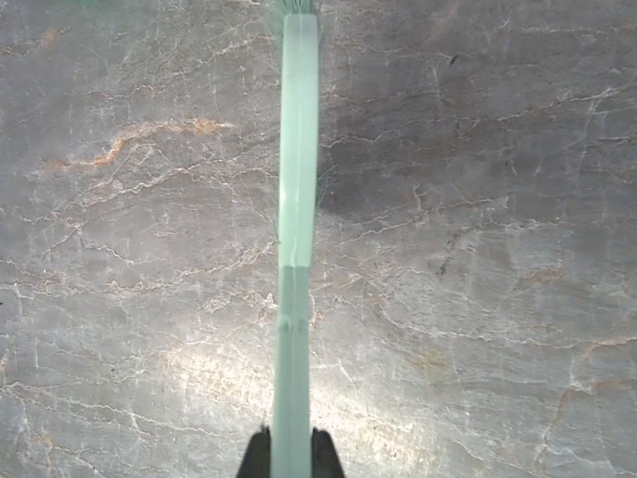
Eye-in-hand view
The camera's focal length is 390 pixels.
i need the depth for point [133, 36]
[centimeters] A rough figure will do.
29 cm from the camera.
i need the depth for point [210, 18]
[centimeters] A rough figure will do.
27 cm from the camera.
i need the depth for point [599, 267]
[centimeters] A rough figure will do.
22 cm from the camera.
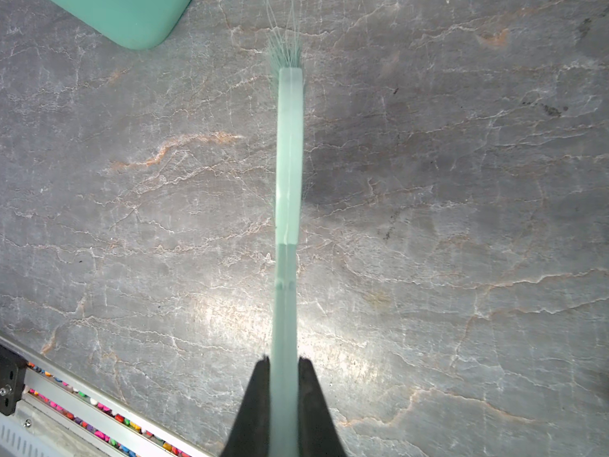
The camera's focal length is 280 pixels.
i need the depth for point [524, 246]
[centimeters] A rough figure will do.
22 cm from the camera.
i need the depth for point [200, 110]
[centimeters] A rough figure will do.
28 cm from the camera.
i need the depth for point [558, 87]
[centimeters] A rough figure will do.
21 cm from the camera.
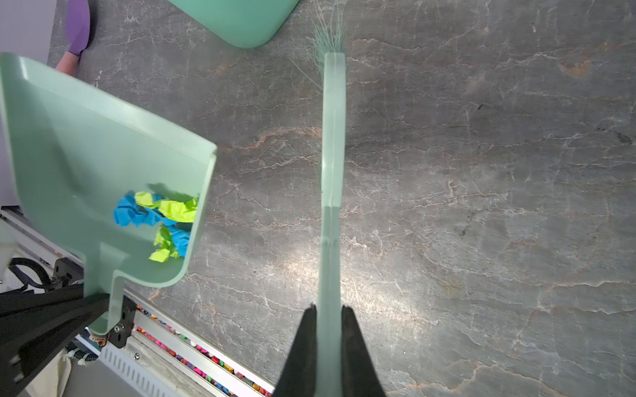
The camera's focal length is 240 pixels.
i need the depth for point [116, 12]
[centimeters] A rough figure will do.
39 cm from the camera.
i need the depth for point [150, 131]
[centimeters] A rough figure will do.
16 cm from the camera.
i need the depth for point [191, 51]
[centimeters] A rough figure will do.
34 cm from the camera.
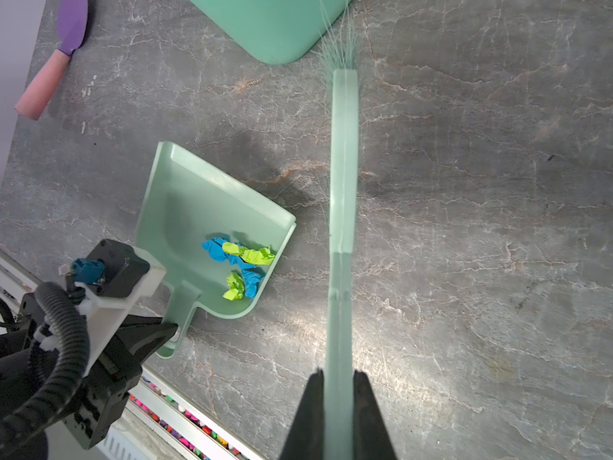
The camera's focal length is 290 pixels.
i need the depth for point [425, 435]
[centimeters] A rough figure will do.
25 cm from the camera.
i need the depth for point [529, 105]
[centimeters] A rough figure will do.
22 cm from the camera.
i need the depth for point [521, 196]
[centimeters] A rough figure will do.
22 cm from the camera.
